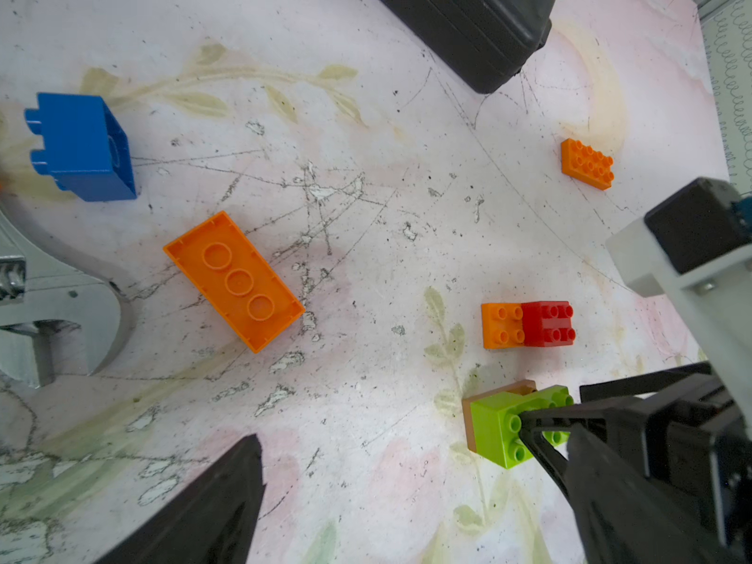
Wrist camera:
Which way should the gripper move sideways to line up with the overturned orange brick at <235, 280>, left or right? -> Left.
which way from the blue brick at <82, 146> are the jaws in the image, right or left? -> Right.
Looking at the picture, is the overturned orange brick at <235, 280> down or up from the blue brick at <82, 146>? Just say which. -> Down.
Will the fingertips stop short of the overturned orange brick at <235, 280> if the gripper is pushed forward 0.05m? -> Yes.
